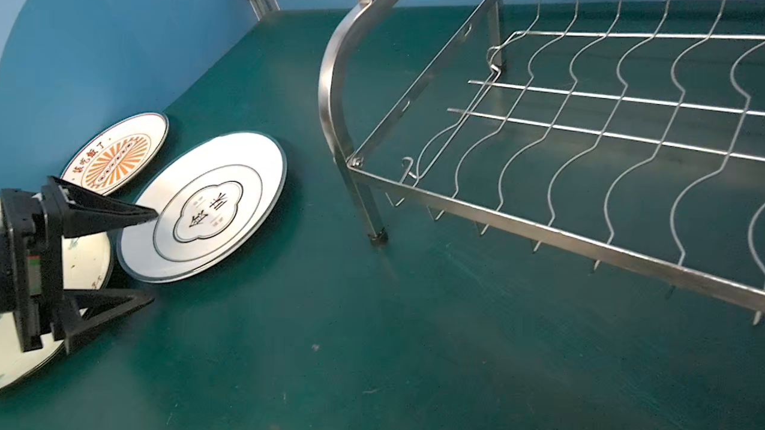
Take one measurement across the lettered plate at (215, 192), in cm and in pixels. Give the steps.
Physical size ≈ 20.5 cm
Edges: (125, 269), (278, 145)
Size in the image = √((278 − 125)² + (269 − 145)²) = 197 px
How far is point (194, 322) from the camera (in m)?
0.368
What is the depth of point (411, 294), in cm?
31.3
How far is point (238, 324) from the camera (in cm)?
35.1
